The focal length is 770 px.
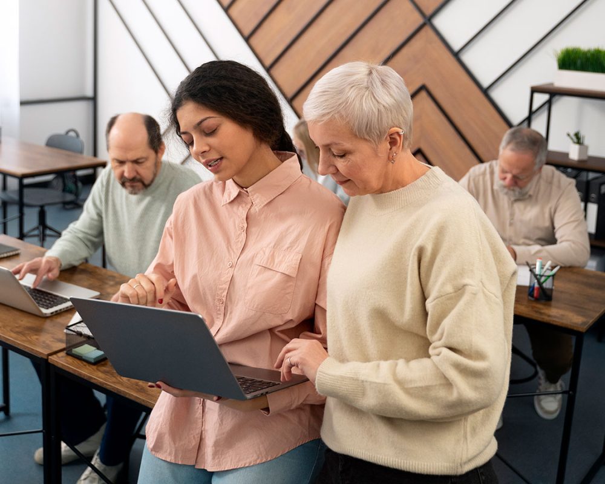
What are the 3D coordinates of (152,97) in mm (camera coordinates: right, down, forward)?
(-1351, -1302, 6895)

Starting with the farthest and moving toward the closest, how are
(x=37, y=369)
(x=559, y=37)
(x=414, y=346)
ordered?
(x=559, y=37) → (x=37, y=369) → (x=414, y=346)

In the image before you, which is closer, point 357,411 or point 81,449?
point 357,411

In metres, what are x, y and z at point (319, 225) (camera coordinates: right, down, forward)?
(0.04, -0.03, 1.59)

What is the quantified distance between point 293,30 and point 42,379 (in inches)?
174

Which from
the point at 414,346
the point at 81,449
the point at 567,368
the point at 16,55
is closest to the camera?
the point at 414,346

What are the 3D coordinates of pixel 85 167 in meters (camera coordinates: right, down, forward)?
(-1.38, -0.47, 4.88)

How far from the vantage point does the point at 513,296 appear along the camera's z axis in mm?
1364

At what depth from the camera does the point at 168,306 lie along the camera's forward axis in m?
1.76

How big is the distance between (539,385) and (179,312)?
8.65 feet

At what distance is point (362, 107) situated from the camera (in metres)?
1.31

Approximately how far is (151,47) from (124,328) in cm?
569

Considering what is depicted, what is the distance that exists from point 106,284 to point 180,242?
98cm

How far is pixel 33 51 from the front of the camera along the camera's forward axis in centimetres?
676

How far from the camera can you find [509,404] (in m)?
3.55

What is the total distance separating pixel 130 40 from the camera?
22.6 ft

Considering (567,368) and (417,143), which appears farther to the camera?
(417,143)

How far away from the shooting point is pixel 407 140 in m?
1.38

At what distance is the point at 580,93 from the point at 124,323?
3.62m

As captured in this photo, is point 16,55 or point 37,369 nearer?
point 37,369

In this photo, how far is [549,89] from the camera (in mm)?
4492

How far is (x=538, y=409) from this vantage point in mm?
3439

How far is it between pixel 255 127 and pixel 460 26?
4.06 m
